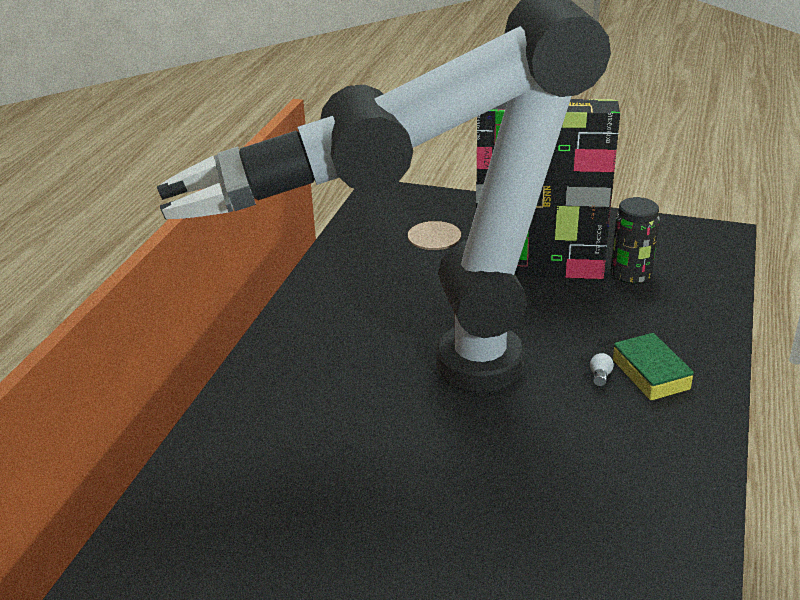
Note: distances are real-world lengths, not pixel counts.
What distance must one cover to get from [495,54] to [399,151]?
0.493 ft

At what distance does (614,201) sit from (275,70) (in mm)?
1672

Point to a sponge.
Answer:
(652, 366)

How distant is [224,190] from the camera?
1095 millimetres

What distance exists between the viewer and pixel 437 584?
1.04 m

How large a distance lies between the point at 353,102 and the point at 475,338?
0.36 meters

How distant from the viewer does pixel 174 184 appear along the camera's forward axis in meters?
1.12

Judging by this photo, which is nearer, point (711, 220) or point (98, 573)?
point (98, 573)

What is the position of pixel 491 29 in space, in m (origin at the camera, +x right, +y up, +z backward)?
(0.407, 1.202, -4.351)

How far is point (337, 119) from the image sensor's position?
3.591 feet

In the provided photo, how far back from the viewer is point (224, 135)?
3.49m

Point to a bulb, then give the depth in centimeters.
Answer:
[601,368], 129.5 centimeters

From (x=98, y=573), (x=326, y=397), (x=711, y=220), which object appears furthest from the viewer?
(x=711, y=220)

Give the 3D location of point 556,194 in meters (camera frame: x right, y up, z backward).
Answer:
(0.231, 0.156, -1.446)

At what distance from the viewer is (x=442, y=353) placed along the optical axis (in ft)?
4.31

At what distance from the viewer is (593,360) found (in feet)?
4.29

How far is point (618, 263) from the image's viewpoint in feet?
4.90

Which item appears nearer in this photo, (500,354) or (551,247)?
(500,354)

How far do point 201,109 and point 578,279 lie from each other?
8.208 feet
